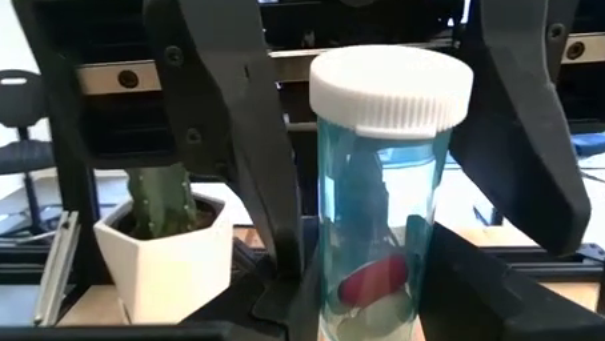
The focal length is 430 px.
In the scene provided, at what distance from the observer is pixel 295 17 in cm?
12.8

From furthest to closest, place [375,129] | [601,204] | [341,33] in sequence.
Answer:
[601,204], [341,33], [375,129]

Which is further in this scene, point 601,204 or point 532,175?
point 601,204

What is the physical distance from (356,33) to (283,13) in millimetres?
24

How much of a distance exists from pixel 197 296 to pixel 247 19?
1.375 feet

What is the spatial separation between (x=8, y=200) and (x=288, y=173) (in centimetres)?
344.9

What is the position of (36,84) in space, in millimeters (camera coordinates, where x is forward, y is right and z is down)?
(2308, -1381, -449)

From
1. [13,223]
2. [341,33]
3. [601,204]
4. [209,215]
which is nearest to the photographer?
[341,33]

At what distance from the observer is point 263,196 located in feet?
0.281

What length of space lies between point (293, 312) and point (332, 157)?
0.091 feet

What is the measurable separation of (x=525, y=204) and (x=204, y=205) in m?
0.471

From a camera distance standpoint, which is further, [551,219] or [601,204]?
[601,204]

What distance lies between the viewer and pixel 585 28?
13.3 cm

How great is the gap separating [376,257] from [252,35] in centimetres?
6.1

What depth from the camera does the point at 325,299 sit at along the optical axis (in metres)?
0.096

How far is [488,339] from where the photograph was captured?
62mm

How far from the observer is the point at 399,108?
6.8 centimetres

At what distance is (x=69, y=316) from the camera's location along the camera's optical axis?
1.798ft

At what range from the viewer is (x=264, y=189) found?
0.282 feet

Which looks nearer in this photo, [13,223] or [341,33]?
[341,33]

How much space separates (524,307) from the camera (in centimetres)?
6.1

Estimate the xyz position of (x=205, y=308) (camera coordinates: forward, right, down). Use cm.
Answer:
(6.6, -1.4, 2.1)

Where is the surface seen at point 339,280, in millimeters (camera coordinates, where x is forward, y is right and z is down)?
(90, 8, 23)
